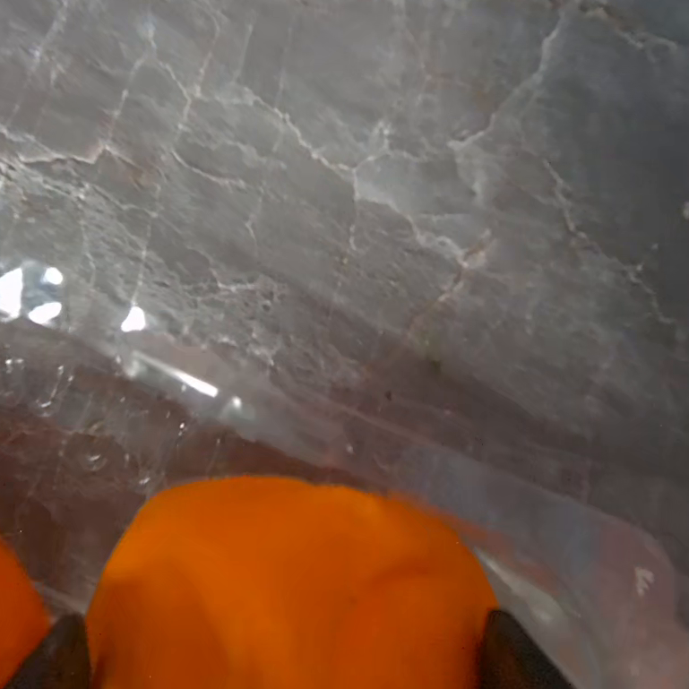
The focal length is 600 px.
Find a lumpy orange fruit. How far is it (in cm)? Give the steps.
Location: (313, 613)
Opposite edges: (95, 669), (477, 669)
Span in pixels = 477 - 95 = 382 px
Actual span ≈ 5.4 cm
Distance = focal length · actual span / span in pixels = 600 · 5.4 / 382 = 8.5 cm
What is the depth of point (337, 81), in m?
0.141
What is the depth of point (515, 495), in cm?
13.8
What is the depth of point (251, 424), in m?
0.139
